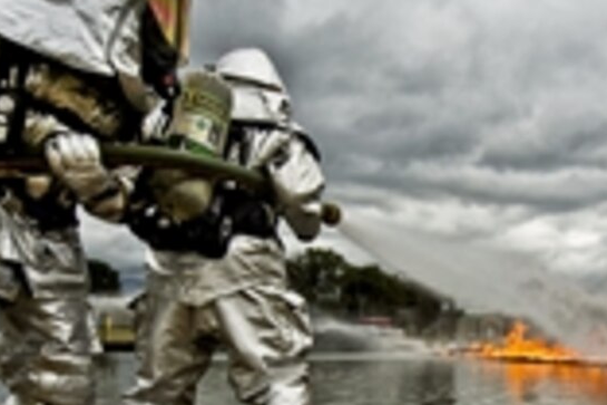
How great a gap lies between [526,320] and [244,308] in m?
18.8

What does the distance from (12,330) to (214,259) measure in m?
0.99

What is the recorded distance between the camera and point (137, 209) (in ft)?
13.6

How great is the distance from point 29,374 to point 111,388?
688 centimetres

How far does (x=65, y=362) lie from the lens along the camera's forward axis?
368cm

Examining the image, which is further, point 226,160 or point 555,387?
point 555,387

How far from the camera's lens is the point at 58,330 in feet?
12.0

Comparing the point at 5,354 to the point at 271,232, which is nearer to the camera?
the point at 5,354

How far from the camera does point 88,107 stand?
12.0 feet

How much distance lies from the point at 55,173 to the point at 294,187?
1.20m

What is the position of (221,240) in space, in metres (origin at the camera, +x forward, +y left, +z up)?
(4.14, 0.40, -0.19)

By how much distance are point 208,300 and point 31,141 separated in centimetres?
115

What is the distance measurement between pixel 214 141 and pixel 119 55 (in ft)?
2.05

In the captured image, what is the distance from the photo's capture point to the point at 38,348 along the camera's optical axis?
3.72 m

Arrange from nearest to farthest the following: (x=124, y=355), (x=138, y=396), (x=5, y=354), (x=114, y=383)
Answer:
1. (x=5, y=354)
2. (x=138, y=396)
3. (x=114, y=383)
4. (x=124, y=355)

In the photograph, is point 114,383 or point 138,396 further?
point 114,383

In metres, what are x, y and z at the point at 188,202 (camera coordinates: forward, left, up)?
(4.08, 0.55, 0.00)

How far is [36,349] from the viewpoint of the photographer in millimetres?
3723

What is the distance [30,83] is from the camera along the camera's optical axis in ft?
11.6

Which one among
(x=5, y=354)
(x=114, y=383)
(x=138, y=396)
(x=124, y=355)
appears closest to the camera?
(x=5, y=354)

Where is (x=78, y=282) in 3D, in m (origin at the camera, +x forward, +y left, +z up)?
(3.81, 1.01, -0.36)

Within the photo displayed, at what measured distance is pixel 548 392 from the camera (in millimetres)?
10901

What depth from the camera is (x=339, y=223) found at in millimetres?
4346
